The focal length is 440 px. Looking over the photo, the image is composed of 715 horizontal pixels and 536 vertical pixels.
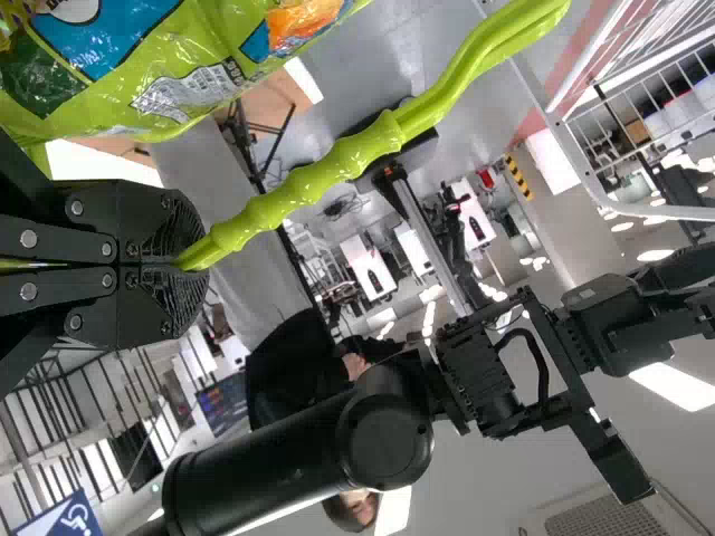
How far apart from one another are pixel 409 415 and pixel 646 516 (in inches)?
103.43

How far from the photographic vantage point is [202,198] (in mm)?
1534

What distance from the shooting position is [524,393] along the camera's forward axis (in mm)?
4461

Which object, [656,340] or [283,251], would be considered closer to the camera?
[656,340]

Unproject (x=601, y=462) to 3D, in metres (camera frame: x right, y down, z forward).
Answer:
(0.185, 0.151, 0.328)

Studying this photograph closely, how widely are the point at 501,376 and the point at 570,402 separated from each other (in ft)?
0.174

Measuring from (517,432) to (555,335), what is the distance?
8.6 centimetres

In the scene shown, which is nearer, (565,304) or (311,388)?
(565,304)

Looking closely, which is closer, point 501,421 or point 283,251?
point 501,421

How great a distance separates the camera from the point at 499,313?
13.48 inches

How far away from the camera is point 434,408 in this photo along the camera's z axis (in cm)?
35.5

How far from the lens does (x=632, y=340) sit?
0.958 ft

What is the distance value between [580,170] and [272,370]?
125.1 cm

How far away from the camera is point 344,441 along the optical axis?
31.8 centimetres

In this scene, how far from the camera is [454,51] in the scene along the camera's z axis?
237.0cm

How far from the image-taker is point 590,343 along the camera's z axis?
12.17 inches

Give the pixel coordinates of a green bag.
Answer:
(144, 66)

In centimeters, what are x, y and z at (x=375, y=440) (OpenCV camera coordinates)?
(1.4, 12.9, 31.9)
